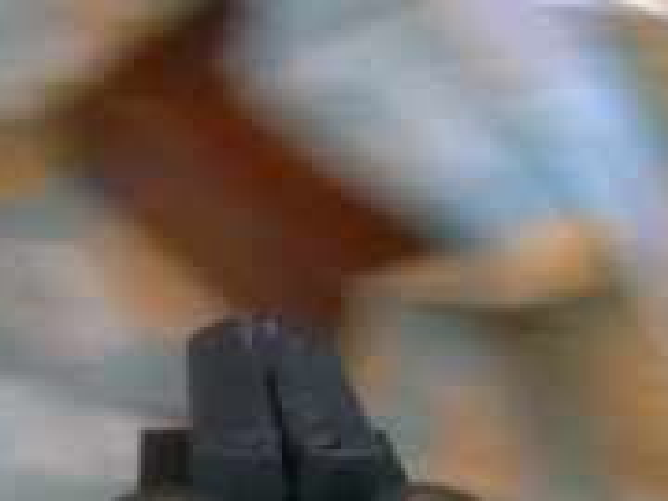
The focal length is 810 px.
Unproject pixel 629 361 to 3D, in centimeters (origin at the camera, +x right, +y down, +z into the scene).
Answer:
(7.8, 3.1, 23.7)

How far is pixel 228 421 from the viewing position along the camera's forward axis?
0.082 m

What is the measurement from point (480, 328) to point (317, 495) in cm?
15.5

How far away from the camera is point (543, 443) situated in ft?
0.729

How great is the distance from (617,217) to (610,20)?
7.1cm

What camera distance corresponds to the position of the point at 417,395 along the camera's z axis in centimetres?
21.5

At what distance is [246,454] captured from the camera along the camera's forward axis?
7.6 cm

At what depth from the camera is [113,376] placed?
0.197 metres

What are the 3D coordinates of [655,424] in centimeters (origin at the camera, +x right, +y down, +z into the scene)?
(8.4, 4.7, 23.1)

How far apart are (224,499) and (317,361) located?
2.6cm

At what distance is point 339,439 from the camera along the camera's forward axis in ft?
0.255

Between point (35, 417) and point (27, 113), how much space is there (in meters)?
0.161

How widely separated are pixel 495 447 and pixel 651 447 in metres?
0.043

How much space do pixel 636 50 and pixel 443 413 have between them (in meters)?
0.141

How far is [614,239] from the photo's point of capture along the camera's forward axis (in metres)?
0.247

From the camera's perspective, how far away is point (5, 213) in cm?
20.7

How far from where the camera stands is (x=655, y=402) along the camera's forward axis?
23.4 centimetres

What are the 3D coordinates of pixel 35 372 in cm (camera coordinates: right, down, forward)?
(-7.6, 3.1, 19.4)
